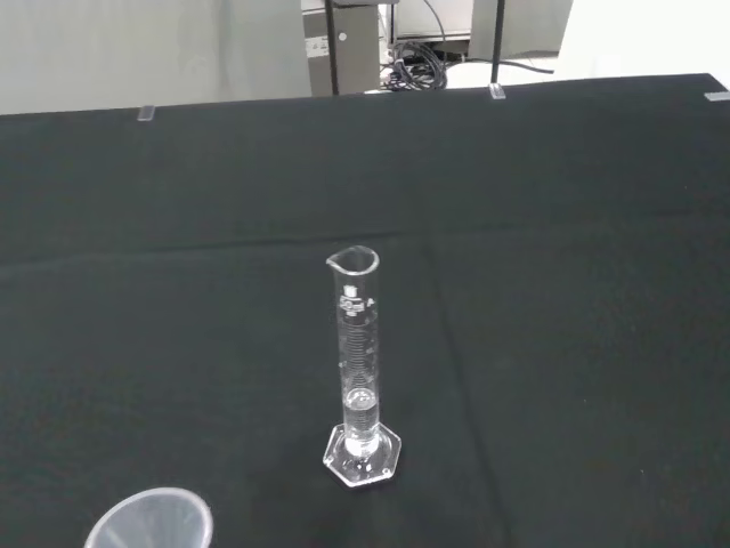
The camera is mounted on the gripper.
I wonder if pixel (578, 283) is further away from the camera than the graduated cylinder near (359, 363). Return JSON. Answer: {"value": true}
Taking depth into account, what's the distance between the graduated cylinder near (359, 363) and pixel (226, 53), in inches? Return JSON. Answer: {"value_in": 57.0}
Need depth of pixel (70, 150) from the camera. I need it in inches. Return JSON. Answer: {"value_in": 35.8}
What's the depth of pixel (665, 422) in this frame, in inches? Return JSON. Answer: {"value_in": 22.4}
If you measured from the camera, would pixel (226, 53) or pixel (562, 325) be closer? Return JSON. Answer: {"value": "pixel (562, 325)"}
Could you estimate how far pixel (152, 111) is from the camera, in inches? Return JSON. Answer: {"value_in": 38.9}
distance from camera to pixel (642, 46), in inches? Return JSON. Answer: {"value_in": 59.4}
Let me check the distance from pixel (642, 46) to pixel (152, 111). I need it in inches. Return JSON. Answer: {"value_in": 41.9}
